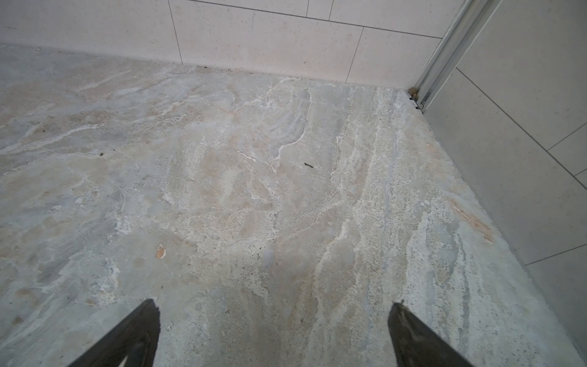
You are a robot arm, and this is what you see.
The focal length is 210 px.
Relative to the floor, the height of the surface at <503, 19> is 112 millimeters.
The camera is 173 millimeters above the floor.
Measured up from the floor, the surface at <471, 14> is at 103 millimeters.
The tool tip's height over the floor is 68 millimeters.
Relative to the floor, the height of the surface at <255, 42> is 30 millimeters.
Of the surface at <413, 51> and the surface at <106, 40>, the surface at <106, 40> is lower.
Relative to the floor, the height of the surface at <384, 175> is 0 millimeters.
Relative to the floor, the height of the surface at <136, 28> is 32 millimeters.
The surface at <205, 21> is 49 millimeters above the floor.
